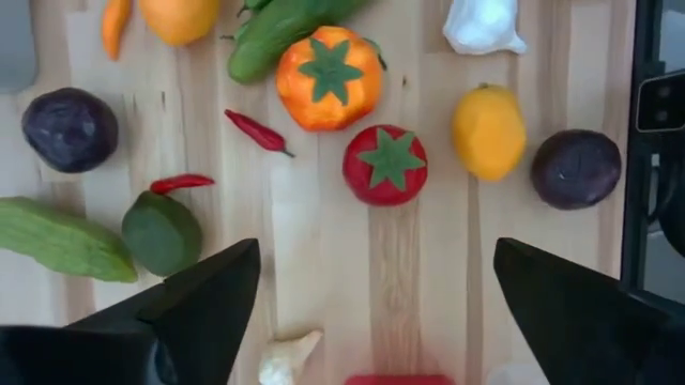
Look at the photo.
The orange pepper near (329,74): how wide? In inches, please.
Maybe 3.2 in.
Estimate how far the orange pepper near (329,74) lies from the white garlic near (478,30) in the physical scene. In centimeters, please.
I get 11.5 cm.
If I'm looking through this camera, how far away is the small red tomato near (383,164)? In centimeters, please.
24.8 cm or so.
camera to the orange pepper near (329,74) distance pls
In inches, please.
It's about 9.7 in away.
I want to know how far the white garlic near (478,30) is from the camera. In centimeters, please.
Depth: 25.2 cm.
